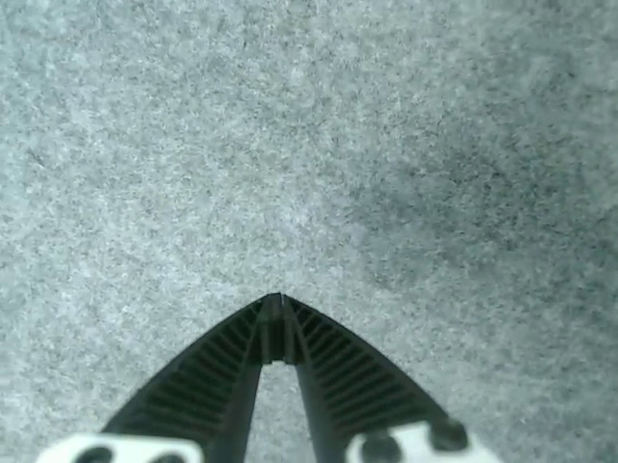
please estimate depth for the spot at <250, 365>
A rough figure will do.
10 cm.
please estimate depth for the spot at <290, 82>
A rough figure will do.
17 cm.
please estimate depth for the spot at <535, 426>
A rough figure will do.
20 cm.
please estimate depth for the spot at <124, 433>
A rough figure will do.
8 cm.
